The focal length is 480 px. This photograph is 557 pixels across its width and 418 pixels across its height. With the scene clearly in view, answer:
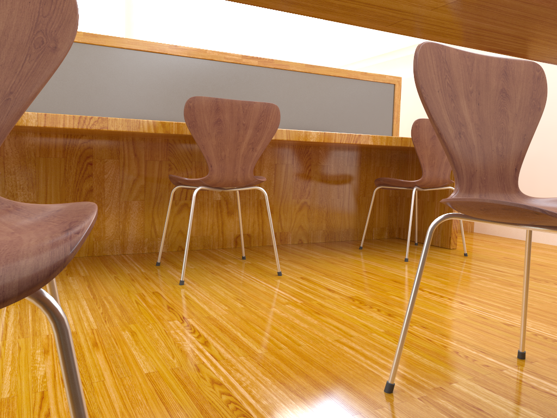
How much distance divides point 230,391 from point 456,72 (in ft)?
2.53

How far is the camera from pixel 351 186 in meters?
2.90

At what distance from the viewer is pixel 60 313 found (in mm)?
359

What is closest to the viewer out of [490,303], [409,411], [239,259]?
[409,411]

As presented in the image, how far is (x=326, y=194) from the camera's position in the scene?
2.82m

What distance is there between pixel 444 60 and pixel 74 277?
1524 mm

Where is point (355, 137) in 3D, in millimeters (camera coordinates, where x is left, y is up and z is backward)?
(-372, 346, -2334)

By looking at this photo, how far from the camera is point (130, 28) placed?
5.00 m

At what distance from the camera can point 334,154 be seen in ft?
9.27

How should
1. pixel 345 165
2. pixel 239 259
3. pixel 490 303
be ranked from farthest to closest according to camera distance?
pixel 345 165, pixel 239 259, pixel 490 303

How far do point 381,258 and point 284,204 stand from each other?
63cm

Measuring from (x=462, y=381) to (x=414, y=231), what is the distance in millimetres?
1999

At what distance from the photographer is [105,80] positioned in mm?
2249

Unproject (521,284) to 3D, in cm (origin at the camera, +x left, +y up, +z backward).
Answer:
(-96, -30, -191)

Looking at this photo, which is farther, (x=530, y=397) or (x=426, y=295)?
(x=426, y=295)

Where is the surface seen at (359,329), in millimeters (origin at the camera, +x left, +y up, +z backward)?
(-224, -332, -1336)

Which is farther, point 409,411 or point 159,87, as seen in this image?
point 159,87

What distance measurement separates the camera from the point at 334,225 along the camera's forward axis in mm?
2872

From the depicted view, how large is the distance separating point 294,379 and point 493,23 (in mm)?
821

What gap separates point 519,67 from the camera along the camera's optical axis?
1.05 metres

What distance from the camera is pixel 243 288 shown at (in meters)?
1.74

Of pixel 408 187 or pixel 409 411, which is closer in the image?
pixel 409 411

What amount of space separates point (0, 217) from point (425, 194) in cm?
261
